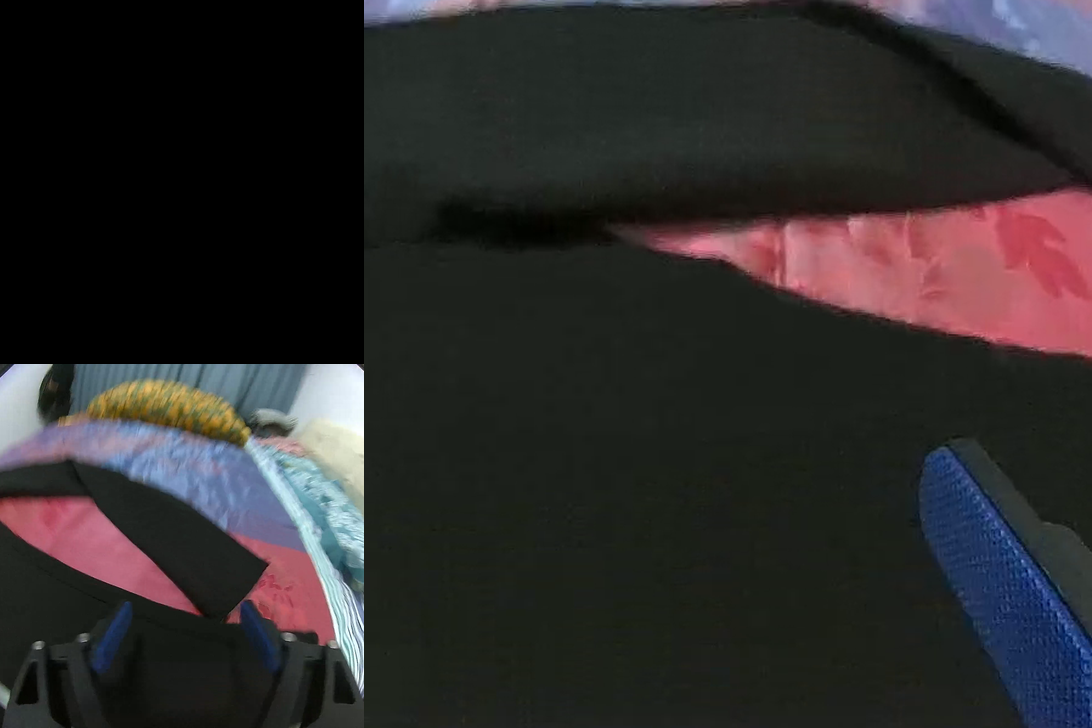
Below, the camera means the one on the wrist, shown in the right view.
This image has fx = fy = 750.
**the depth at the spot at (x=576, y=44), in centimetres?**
It's roughly 39.5 centimetres from the lens.

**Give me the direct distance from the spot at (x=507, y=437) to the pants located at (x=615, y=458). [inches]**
That's roughly 1.6 inches.

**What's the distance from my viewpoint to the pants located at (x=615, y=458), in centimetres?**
27.7 centimetres from the camera.

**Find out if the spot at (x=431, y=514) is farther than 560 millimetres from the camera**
nope

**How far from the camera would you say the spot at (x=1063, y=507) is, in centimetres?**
Approximately 29.4 centimetres.

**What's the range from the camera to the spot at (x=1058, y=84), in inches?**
Its depth is about 16.9 inches.

